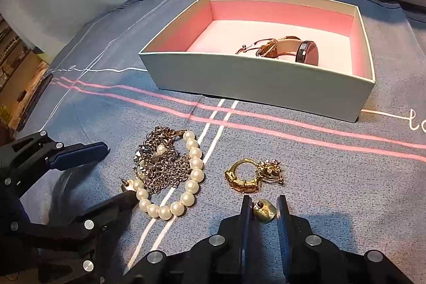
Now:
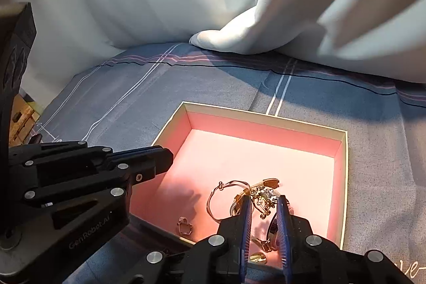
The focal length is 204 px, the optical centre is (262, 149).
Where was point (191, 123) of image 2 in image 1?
[213, 14]
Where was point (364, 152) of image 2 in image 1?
[376, 36]
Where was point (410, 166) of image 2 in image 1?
[420, 49]
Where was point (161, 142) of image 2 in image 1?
[188, 16]
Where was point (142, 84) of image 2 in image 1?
[159, 7]
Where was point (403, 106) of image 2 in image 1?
[409, 18]
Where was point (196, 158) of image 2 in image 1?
[219, 36]
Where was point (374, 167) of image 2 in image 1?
[387, 46]
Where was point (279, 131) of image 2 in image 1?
[297, 9]
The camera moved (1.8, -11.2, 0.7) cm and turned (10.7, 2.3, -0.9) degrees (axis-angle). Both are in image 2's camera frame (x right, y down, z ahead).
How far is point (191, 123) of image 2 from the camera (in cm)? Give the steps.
In image 1: (213, 14)
Lens distortion: too large to triangulate
Depth: about 26.2 cm
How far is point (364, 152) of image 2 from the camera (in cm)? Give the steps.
In image 1: (376, 36)
Lens distortion: too large to triangulate
Depth: about 23.7 cm
